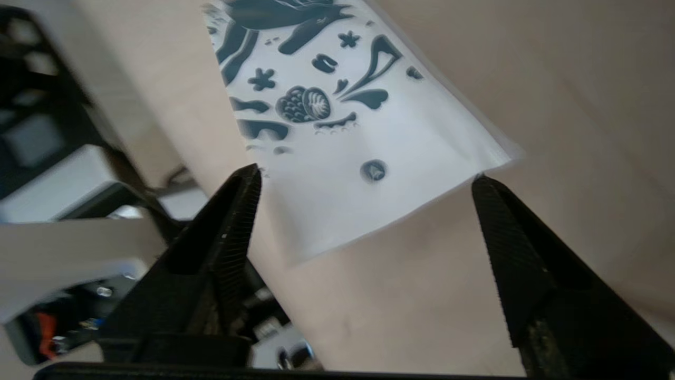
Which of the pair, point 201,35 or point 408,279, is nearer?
point 408,279

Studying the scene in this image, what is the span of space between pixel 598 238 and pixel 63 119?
56.0 cm

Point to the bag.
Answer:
(337, 121)

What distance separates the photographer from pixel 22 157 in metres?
0.419

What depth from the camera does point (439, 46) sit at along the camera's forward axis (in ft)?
0.791

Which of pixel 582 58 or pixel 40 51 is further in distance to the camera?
pixel 40 51

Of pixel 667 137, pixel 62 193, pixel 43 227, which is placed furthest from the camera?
pixel 62 193

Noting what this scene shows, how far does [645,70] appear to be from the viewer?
222 mm

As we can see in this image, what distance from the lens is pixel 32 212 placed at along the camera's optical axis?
0.398 m

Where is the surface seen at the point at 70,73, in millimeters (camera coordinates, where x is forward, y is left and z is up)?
(436, 345, 151)

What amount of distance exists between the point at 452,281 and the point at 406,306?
0.035 metres

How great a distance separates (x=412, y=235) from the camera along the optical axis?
234mm

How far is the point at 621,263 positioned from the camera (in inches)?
8.48

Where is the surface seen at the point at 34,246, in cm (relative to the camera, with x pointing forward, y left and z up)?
(24.7, 22.3, -4.2)

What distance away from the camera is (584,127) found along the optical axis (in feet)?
0.736

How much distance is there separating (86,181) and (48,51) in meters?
0.187

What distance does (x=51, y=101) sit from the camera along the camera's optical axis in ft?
1.383

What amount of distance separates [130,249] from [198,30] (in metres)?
0.224
